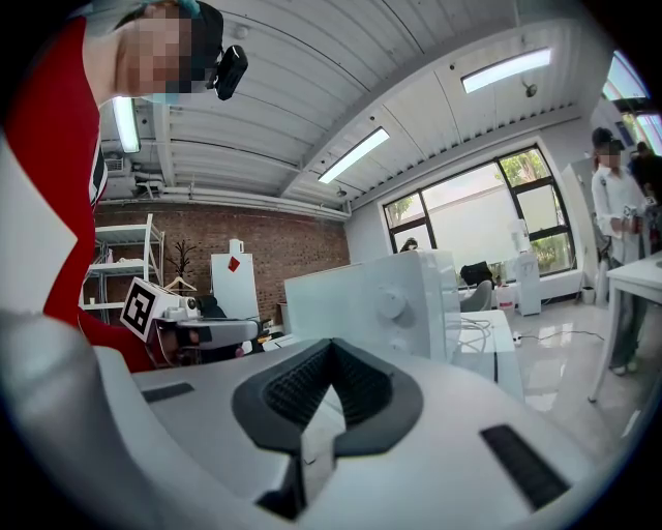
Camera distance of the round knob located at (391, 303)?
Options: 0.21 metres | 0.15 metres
0.21 metres
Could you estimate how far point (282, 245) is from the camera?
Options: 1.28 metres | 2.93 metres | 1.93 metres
2.93 metres
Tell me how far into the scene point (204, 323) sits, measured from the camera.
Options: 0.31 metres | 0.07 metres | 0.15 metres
0.15 metres
